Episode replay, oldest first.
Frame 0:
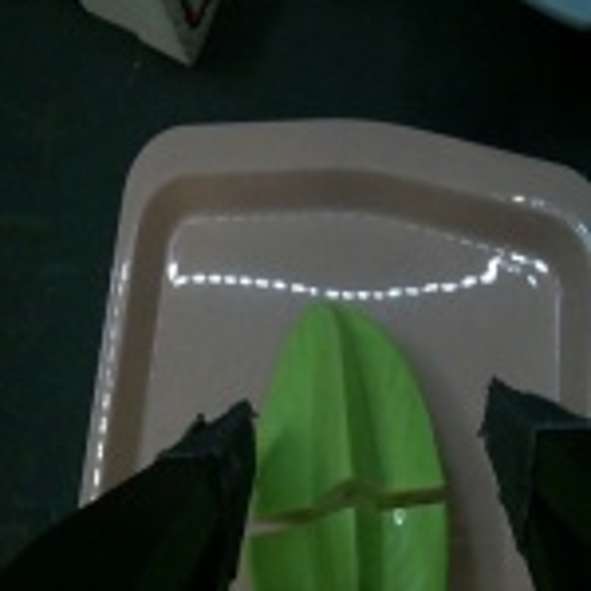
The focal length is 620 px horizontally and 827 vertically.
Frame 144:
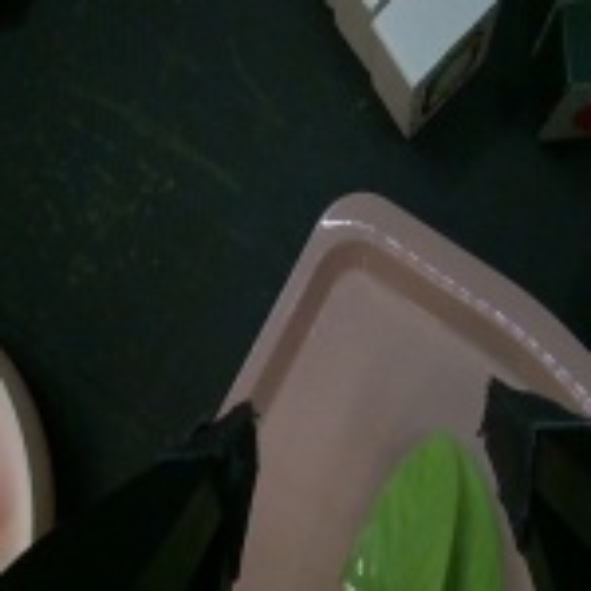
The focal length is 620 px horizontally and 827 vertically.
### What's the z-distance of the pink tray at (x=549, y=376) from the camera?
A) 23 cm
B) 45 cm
A

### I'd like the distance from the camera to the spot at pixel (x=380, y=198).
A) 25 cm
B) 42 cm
A

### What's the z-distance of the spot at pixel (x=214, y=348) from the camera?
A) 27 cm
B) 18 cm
A

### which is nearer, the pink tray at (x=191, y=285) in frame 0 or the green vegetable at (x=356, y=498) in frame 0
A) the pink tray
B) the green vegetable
B

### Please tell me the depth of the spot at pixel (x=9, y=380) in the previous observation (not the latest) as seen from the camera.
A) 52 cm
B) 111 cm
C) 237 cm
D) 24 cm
D

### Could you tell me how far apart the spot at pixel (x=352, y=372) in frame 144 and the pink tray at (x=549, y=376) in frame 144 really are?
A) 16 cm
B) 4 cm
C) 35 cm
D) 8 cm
D

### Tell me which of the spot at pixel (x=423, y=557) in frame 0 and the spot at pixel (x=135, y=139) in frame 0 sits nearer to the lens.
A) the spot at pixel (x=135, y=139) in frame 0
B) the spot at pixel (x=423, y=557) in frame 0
B

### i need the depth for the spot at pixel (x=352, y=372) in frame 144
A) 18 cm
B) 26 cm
B

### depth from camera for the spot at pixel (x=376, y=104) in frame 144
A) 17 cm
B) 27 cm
B

